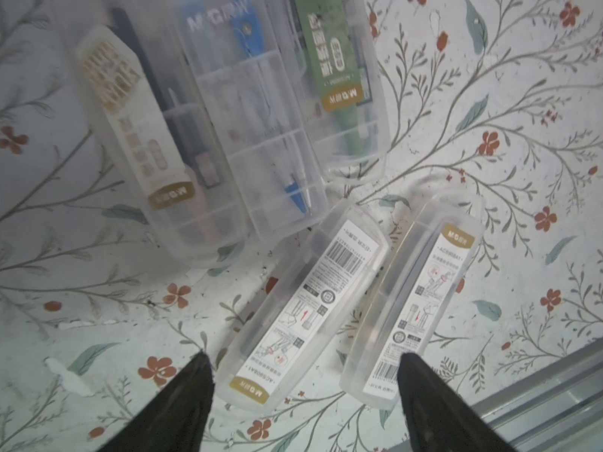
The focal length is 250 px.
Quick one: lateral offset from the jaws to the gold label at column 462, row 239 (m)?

Right by 0.090 m

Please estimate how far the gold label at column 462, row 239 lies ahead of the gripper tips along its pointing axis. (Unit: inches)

2.8 in

